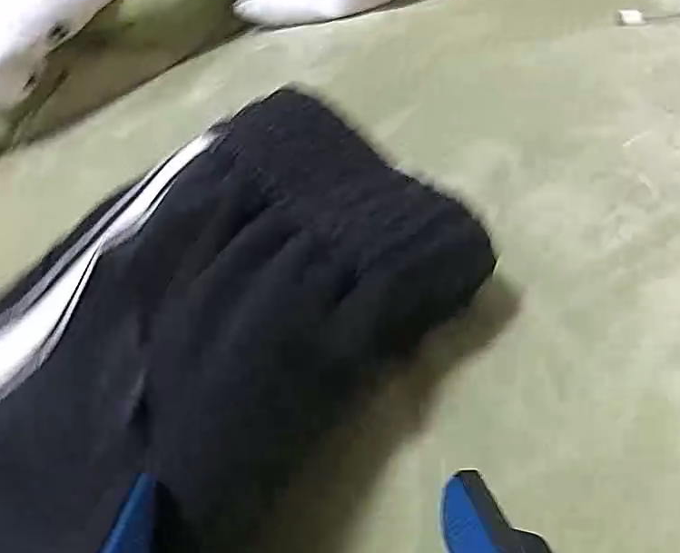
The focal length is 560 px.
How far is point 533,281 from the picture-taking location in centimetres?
20.0

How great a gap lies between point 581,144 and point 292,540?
21.7cm

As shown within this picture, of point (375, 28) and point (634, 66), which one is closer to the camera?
point (634, 66)

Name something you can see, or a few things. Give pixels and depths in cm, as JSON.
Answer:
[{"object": "pants", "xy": [217, 372], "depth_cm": 16.3}, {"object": "ribbed waistband", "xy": [371, 209], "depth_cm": 18.2}]

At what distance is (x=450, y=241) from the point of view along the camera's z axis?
176 mm

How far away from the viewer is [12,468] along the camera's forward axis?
0.655 ft

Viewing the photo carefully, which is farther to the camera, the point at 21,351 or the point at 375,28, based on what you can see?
the point at 375,28

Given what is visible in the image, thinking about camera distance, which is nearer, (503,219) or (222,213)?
(222,213)

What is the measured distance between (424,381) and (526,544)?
10.1cm

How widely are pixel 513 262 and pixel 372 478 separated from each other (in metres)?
0.10

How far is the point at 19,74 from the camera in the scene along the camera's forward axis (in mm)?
557

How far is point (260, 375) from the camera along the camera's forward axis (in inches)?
6.28

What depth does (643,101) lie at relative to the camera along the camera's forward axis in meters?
0.26

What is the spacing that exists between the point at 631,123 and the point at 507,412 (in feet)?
0.57

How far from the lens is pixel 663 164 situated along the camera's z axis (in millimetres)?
222

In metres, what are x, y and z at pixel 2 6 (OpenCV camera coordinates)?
(-0.384, -0.331, 0.517)

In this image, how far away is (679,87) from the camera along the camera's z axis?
261 millimetres

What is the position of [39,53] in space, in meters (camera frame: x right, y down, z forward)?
(-0.335, -0.266, 0.541)
